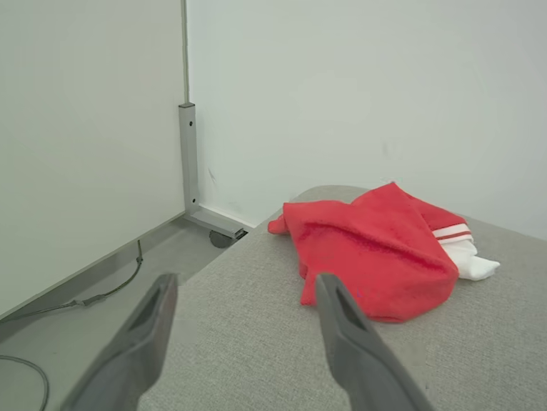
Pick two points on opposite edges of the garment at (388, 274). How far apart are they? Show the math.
Physical span ≈ 12.6 cm
Endpoints: (372, 189), (397, 322)
Span in the image = √((397 - 372)² + (322 - 189)²) = 135 px
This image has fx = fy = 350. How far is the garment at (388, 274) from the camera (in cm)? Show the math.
Distance from the camera = focal length · physical span / span in the image = 350 · 12.6 / 135 = 32.7 cm
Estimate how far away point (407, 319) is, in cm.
30.5
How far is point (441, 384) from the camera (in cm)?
26.4
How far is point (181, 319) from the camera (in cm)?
33.3
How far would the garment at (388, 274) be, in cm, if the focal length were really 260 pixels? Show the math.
Distance from the camera = focal length · physical span / span in the image = 260 · 12.6 / 135 = 24.3 cm
